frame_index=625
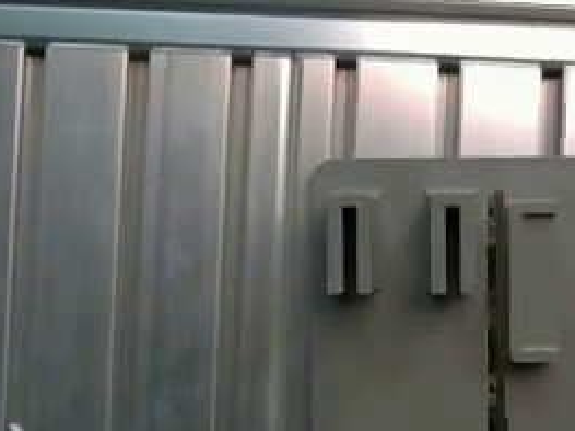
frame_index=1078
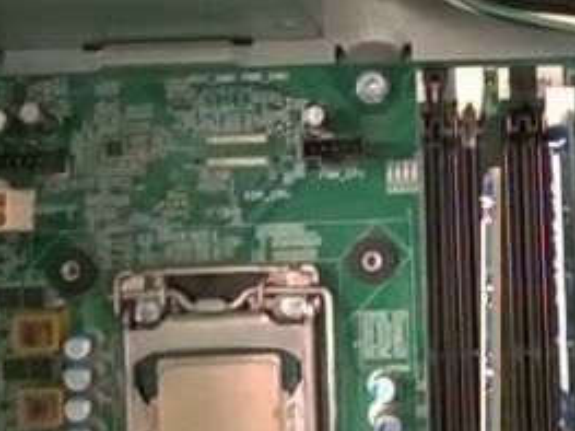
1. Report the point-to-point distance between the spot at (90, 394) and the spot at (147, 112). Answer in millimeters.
That's roughly 71 mm.
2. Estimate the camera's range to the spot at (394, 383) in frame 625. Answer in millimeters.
Somewhere near 321 mm.
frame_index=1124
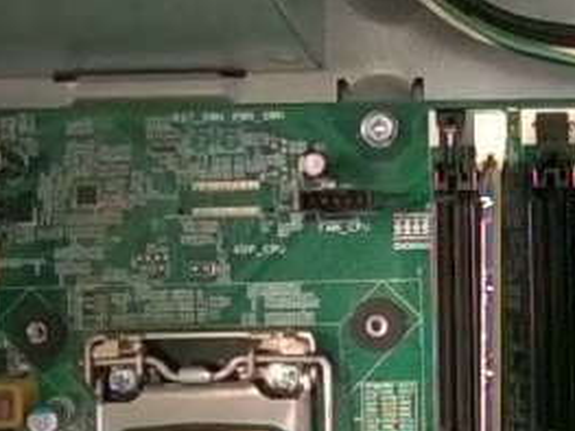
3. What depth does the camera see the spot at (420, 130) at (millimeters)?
Depth: 190 mm.
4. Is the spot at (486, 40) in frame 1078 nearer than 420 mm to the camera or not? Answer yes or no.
Yes
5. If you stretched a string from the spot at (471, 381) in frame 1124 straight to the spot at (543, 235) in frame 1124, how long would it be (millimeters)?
It's about 35 mm.
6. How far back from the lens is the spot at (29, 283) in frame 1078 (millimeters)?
I'd say 229 mm.
